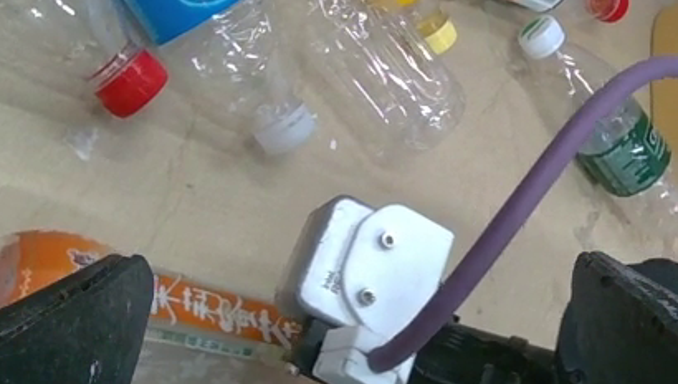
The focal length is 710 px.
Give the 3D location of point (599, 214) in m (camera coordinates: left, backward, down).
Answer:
(-0.229, -0.611, 0.020)

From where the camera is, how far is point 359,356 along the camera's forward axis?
0.716ft

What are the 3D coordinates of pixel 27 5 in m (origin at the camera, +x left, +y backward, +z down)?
(0.128, -0.299, -0.077)

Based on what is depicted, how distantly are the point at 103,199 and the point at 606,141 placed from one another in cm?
38.3

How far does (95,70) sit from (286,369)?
0.16 m

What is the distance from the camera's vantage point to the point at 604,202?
61.7 centimetres

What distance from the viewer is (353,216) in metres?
0.23

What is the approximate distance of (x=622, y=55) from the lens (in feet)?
2.16

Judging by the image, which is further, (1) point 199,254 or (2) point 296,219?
(2) point 296,219

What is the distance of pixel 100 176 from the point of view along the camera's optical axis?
14.13 inches

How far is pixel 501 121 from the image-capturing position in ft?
1.78

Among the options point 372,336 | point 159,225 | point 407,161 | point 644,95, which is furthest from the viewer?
point 644,95

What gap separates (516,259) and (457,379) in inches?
11.07

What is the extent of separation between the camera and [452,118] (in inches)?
16.36

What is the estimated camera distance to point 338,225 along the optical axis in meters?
0.23

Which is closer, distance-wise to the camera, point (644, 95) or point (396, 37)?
point (396, 37)

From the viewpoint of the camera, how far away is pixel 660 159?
56.3cm

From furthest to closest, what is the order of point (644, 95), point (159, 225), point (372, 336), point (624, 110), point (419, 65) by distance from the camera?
point (644, 95) > point (624, 110) > point (419, 65) > point (159, 225) > point (372, 336)

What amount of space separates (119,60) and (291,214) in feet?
0.47

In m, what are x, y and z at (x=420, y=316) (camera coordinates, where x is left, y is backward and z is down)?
(-0.024, -0.211, 0.037)

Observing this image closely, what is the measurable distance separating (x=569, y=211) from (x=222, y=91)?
1.109 feet

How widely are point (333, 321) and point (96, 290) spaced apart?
10.6cm

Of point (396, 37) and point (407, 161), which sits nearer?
point (396, 37)
